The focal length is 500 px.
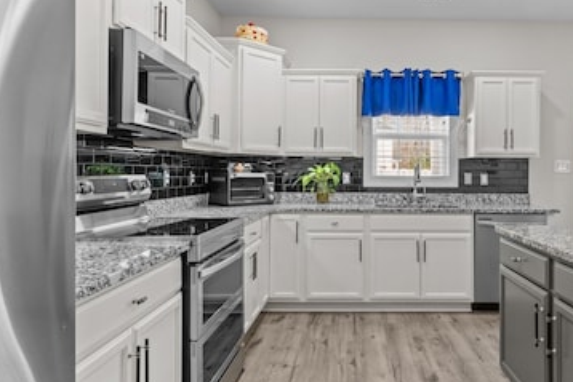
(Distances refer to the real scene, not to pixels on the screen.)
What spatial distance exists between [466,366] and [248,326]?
1477mm

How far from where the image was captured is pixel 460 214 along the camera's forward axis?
13.5 ft

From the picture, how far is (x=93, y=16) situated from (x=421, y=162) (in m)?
3.45

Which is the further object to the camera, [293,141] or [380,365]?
[293,141]

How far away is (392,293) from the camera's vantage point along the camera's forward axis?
4169 mm

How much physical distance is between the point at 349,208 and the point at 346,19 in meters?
1.94

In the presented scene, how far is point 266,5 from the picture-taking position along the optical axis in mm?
4606

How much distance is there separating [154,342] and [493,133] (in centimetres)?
364

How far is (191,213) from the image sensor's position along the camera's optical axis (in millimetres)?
3607

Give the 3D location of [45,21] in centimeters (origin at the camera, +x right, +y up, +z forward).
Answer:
(-38, 27, 87)

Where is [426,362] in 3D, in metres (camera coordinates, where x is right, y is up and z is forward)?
(0.89, -1.08, 3.06)

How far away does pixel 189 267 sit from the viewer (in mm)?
2196

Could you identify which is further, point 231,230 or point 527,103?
point 527,103

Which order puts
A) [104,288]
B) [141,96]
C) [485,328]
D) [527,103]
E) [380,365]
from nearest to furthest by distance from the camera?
[104,288], [141,96], [380,365], [485,328], [527,103]

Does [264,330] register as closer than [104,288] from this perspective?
No

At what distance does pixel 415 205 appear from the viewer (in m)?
4.44

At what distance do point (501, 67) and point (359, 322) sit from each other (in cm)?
284

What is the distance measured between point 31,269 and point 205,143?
2.74 metres

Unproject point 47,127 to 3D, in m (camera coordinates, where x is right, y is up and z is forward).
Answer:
(-0.38, 0.11, 0.89)

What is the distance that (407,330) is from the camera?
373 centimetres

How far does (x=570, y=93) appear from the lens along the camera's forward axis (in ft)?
15.1

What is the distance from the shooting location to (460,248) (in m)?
4.10

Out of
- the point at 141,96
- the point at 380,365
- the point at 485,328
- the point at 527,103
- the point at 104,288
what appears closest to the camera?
the point at 104,288
